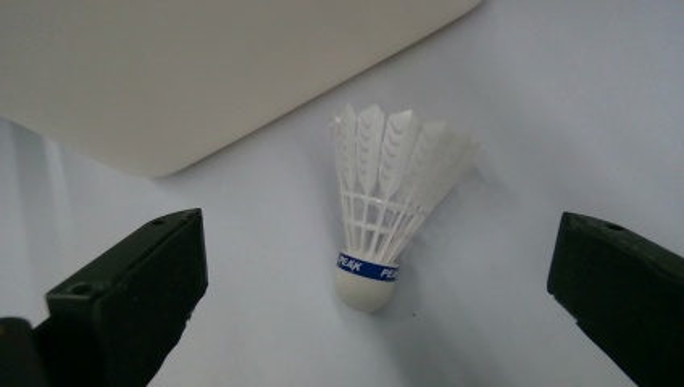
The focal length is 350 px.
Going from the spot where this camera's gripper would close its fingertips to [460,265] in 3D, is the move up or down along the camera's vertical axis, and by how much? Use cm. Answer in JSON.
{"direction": "down", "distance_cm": 2.3}

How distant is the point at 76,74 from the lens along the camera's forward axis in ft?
0.385

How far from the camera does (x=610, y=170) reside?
0.159 meters

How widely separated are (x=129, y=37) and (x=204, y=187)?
9.2 centimetres

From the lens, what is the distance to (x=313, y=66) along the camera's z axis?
0.548ft

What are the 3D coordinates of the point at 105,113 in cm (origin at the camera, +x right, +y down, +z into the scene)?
(-9.2, -3.2, 13.6)

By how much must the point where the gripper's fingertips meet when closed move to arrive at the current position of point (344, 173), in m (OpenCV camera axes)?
(-0.007, -0.017, 0.040)

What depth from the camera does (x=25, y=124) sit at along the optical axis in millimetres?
132

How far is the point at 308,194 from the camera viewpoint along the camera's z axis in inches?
7.10

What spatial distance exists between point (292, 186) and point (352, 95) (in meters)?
0.061

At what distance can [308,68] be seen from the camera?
0.166 meters

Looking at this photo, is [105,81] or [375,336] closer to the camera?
[105,81]

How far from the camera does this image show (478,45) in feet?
0.634

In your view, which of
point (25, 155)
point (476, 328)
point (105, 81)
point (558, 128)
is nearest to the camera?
point (105, 81)

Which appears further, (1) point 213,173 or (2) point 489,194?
(1) point 213,173

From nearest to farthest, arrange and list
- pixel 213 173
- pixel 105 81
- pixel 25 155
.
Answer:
pixel 105 81 → pixel 213 173 → pixel 25 155

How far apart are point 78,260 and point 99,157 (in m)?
0.069

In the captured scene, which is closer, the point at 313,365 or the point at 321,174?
the point at 313,365

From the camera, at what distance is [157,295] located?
0.070 meters

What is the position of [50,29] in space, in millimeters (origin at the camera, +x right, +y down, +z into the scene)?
(-85, -48, 102)

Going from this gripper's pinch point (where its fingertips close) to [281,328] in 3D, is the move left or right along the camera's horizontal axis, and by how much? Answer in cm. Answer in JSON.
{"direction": "left", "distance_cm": 3.6}

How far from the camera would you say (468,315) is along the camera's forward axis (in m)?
0.148

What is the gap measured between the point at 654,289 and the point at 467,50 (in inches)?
6.36

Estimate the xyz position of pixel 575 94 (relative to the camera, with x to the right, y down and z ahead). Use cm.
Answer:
(11.8, -5.0, 17.4)

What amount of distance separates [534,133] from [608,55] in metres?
0.059

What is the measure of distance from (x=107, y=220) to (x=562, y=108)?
9.85 inches

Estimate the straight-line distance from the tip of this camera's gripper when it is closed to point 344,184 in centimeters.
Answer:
4.5
